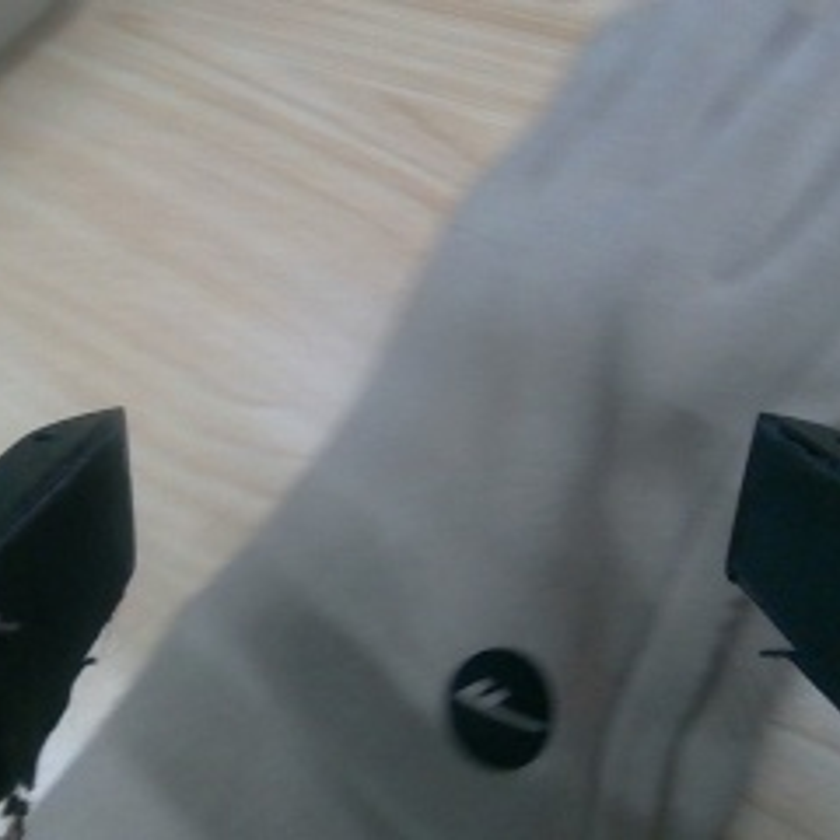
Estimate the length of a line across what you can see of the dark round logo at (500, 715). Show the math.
Actual size ≈ 1.9 cm
Edge pixels: (500, 649), (500, 768)
Size in the image = 768 − 649 = 119 px
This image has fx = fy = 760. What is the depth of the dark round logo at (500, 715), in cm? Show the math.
Distance from the camera = focal length × actual size ÷ size in the image = 760 × 1.9 ÷ 119 = 12.1 cm
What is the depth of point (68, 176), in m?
0.219
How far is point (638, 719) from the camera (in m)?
0.125
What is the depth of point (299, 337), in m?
0.176
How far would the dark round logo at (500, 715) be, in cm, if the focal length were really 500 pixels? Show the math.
Distance from the camera = focal length × actual size ÷ size in the image = 500 × 1.9 ÷ 119 = 8.0 cm
